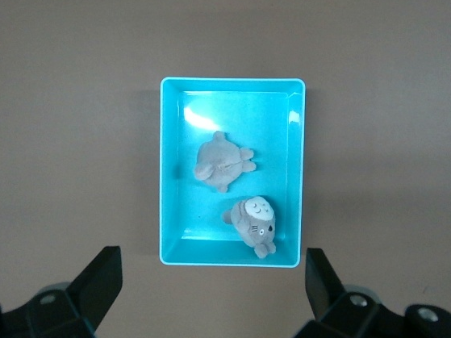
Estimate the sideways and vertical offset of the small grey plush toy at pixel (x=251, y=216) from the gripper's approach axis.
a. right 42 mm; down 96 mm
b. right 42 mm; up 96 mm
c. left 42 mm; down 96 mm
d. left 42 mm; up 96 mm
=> a
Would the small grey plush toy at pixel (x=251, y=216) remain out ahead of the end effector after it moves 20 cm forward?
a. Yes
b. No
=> a
